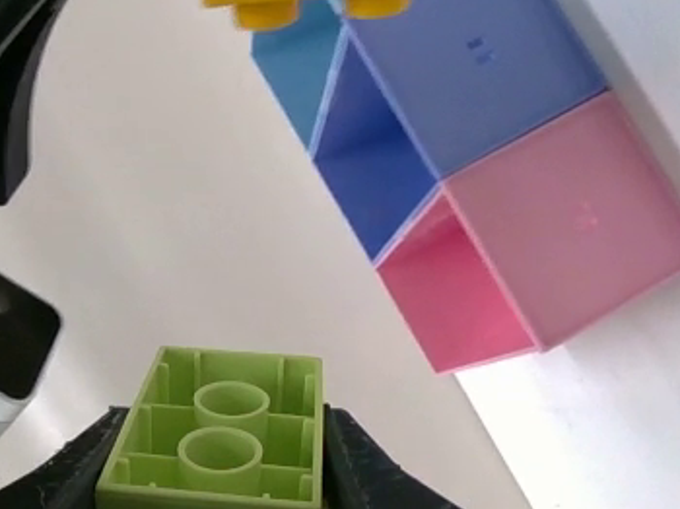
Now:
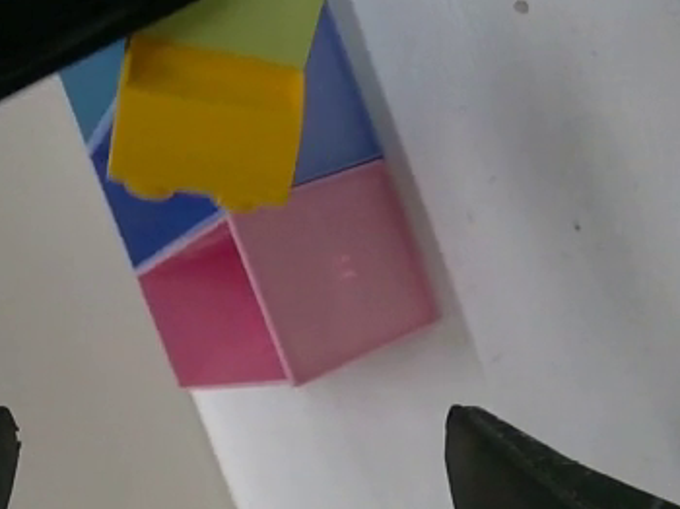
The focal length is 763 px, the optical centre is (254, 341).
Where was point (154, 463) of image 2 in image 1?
[427, 455]
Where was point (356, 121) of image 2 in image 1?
[571, 57]
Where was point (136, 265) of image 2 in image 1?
[373, 257]
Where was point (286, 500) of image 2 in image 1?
[572, 479]
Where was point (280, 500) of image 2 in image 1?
[566, 479]
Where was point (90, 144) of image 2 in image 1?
[307, 150]
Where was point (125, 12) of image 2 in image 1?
moved
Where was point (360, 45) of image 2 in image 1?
out of view
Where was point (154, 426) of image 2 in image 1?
[421, 418]
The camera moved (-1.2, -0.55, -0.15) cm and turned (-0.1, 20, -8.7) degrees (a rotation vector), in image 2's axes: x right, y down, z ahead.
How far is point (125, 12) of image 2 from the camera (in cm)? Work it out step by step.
Match in image 1: it moved, so can't triangulate
Depth ≈ 12.0 cm
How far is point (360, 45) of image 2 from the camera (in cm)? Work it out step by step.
Match in image 1: out of view, so can't triangulate
Depth ≈ 30.5 cm
